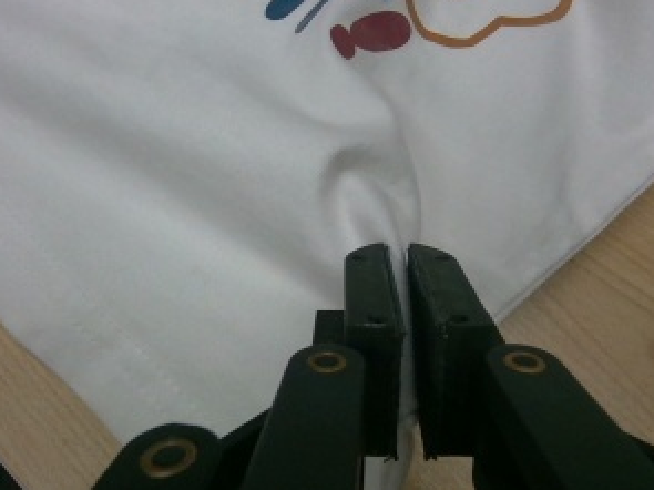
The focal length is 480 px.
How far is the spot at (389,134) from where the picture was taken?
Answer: 12.8 cm.
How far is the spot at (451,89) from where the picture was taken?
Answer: 14.4 cm.
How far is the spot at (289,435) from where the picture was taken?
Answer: 5.5 cm.
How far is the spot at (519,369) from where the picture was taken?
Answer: 6.5 cm.
